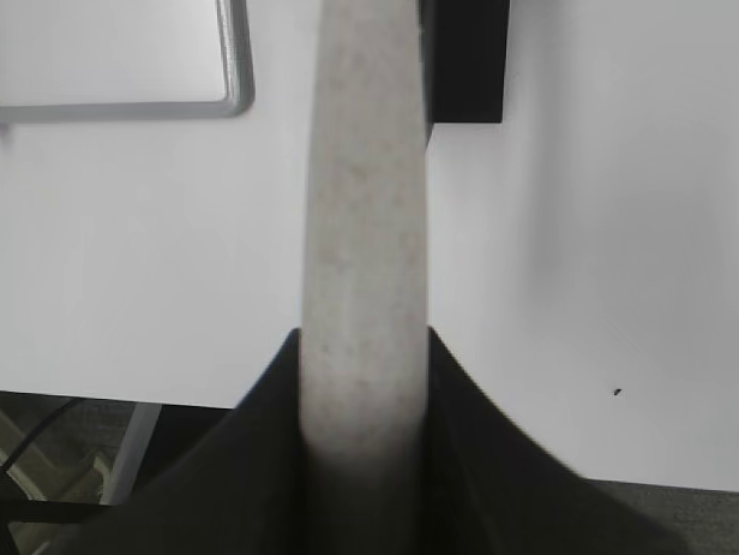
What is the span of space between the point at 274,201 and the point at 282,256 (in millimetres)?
29

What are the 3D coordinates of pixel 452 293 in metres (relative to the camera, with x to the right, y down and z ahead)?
(0.042, 0.008, 0.298)

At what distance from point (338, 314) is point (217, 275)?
24.1 centimetres

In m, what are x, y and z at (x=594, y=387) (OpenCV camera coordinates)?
(0.115, 0.056, 0.306)

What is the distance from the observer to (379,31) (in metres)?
0.082

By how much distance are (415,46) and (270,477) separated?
6.2 centimetres

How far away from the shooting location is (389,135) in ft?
0.271

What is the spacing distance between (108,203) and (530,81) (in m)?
0.217

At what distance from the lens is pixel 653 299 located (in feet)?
0.933

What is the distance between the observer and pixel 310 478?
87mm

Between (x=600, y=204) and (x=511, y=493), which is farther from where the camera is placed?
(x=600, y=204)

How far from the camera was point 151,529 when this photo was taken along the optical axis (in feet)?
0.197

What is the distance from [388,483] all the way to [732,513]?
1495mm

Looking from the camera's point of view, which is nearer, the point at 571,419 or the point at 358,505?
the point at 358,505

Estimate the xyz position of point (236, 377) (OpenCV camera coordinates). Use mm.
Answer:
(-74, 56, 334)

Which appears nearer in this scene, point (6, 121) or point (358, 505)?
point (358, 505)

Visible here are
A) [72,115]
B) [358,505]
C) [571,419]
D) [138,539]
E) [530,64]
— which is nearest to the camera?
[138,539]

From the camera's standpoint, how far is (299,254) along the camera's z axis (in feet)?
0.990

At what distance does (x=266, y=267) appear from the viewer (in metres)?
0.306

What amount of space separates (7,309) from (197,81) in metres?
0.179

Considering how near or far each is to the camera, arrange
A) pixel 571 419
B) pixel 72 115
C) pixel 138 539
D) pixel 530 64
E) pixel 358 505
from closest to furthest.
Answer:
pixel 138 539 < pixel 358 505 < pixel 530 64 < pixel 72 115 < pixel 571 419

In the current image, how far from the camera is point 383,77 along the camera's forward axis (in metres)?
0.082

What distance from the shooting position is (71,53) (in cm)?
27.4
